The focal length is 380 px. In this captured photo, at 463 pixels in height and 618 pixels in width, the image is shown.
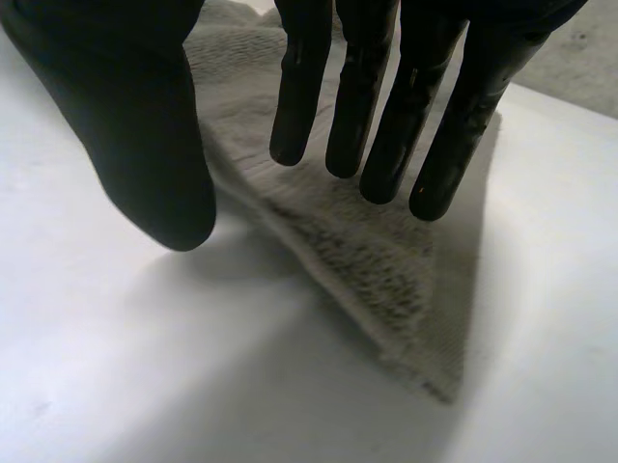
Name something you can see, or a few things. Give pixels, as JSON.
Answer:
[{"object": "towel", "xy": [387, 260]}]

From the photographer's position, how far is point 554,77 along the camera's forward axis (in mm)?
523

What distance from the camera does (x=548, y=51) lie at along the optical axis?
0.518 m
